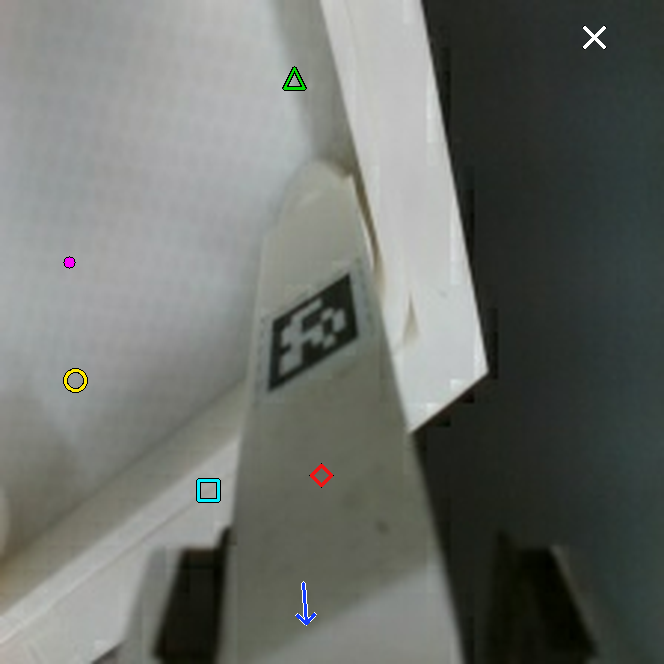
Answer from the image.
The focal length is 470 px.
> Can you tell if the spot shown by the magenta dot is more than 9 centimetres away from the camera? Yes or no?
Yes.
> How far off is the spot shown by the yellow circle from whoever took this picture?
In camera coordinates, the spot shown by the yellow circle has a depth of 18.9 centimetres.
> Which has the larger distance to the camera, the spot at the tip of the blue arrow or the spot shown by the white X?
Looking at the spot at the tip of the blue arrow and the spot shown by the white X, the one further back is the spot shown by the white X.
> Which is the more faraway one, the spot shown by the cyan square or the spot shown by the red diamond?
Comparing the spot shown by the cyan square with the spot shown by the red diamond, the object at greater depth is the spot shown by the cyan square.
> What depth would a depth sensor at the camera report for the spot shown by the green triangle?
The spot shown by the green triangle has a depth from the camera of 16.9 centimetres.
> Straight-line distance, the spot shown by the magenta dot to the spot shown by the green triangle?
Straight-line distance, the spot shown by the magenta dot to the spot shown by the green triangle: 9.4 centimetres.
